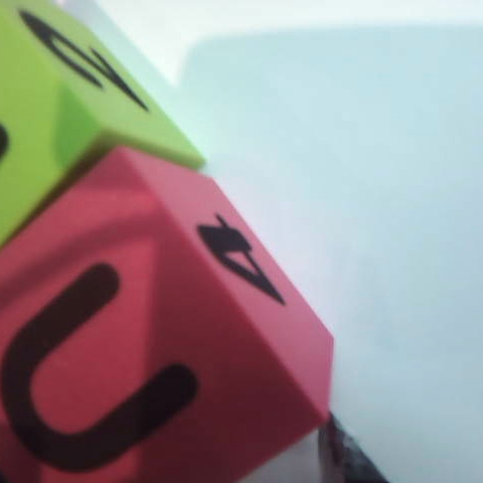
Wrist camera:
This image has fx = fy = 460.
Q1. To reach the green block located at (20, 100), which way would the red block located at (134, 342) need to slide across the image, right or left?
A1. Left

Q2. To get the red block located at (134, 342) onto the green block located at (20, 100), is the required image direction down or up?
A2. Up

